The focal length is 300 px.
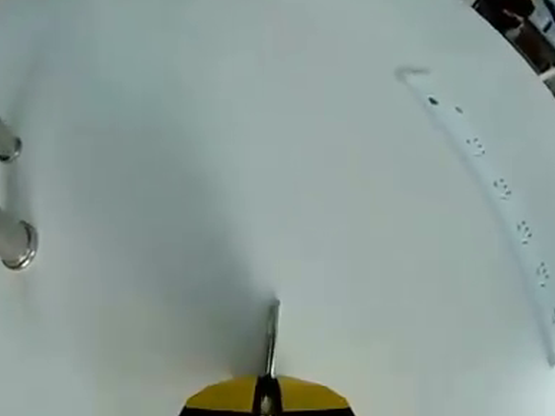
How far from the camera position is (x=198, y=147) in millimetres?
161

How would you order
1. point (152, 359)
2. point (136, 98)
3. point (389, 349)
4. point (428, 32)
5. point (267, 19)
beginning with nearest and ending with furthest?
point (152, 359)
point (389, 349)
point (136, 98)
point (267, 19)
point (428, 32)

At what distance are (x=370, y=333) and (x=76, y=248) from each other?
149mm

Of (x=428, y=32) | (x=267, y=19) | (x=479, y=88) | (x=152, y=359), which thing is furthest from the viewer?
(x=428, y=32)

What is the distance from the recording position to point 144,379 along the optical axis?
0.105 metres

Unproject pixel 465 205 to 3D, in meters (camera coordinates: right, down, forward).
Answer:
(0.136, -0.005, 0.191)

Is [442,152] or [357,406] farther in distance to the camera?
[442,152]

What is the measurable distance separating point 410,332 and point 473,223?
0.329ft

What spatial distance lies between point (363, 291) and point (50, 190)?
17.3cm

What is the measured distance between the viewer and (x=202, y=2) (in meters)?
0.237

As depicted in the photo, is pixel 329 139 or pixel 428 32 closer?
pixel 329 139

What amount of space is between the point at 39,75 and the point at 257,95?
171mm

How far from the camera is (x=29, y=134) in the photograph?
14.2 centimetres

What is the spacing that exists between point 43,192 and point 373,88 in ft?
0.776

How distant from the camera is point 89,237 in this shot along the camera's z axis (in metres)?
0.126

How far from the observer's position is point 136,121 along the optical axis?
0.160 m

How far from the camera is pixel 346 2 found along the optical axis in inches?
11.81

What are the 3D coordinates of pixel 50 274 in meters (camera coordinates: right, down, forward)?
(-0.107, 0.029, 0.113)

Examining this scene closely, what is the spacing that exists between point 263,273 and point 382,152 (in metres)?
0.113

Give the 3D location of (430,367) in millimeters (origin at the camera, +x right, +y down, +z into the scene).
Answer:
(86, 83, 135)

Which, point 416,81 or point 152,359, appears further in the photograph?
point 416,81

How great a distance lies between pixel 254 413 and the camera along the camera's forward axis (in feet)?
0.234

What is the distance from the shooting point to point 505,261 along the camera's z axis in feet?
0.595
